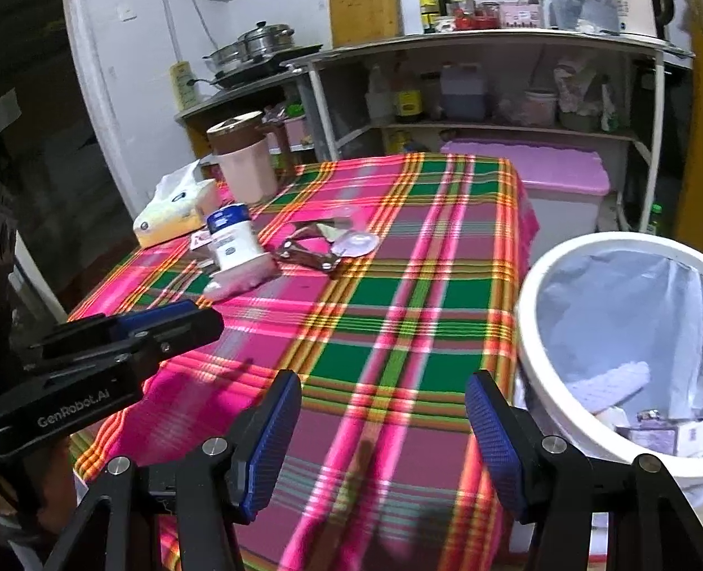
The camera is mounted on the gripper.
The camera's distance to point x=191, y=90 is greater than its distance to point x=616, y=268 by 1.026 m.
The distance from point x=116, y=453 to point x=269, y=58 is 1.217 m.
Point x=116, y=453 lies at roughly 0.206 m from the camera.
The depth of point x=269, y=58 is 0.996 m.
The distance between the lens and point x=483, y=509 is 0.136 m.
